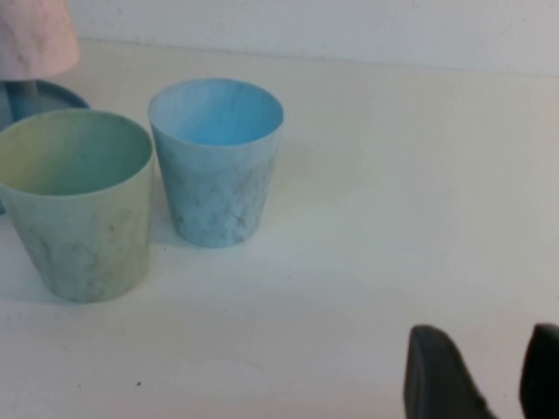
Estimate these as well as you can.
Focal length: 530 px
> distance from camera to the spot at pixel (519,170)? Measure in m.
0.461 metres
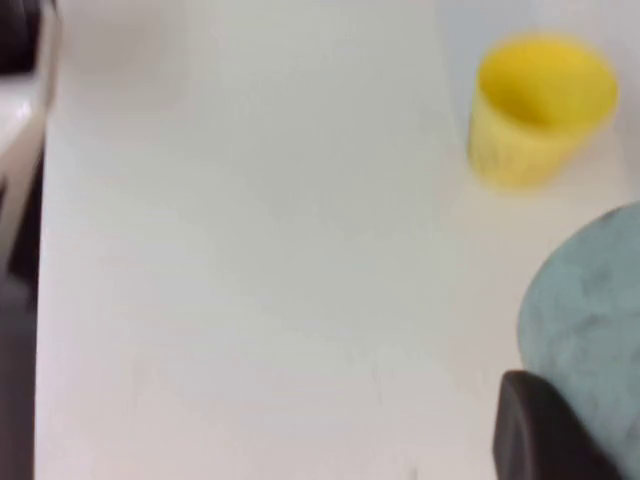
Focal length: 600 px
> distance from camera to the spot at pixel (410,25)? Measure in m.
0.490 metres
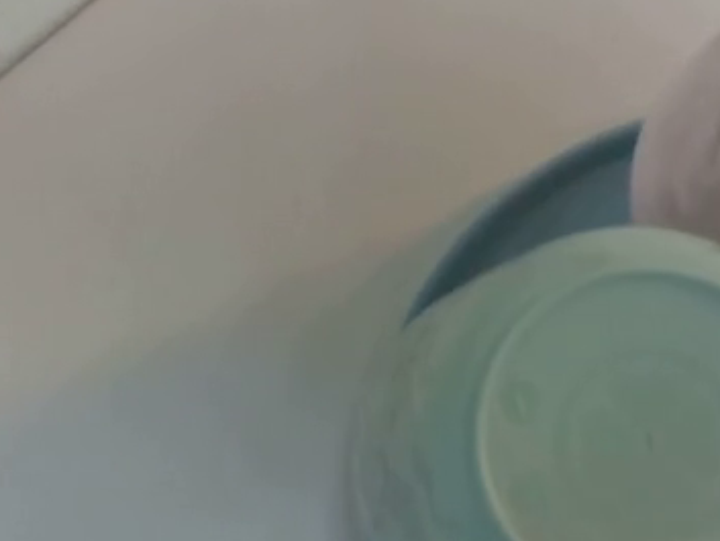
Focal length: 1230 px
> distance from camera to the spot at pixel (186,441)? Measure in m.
0.339 metres
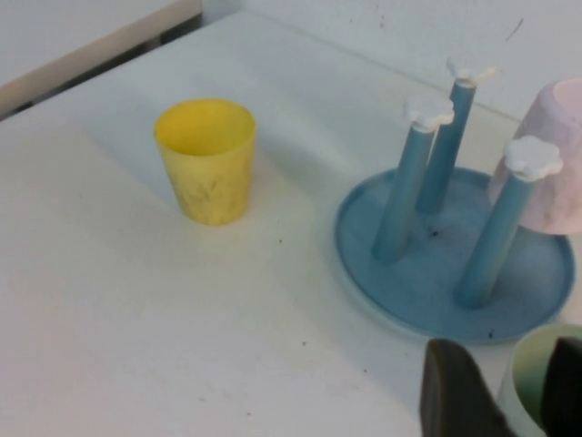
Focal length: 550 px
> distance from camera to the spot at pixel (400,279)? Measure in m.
0.434 metres
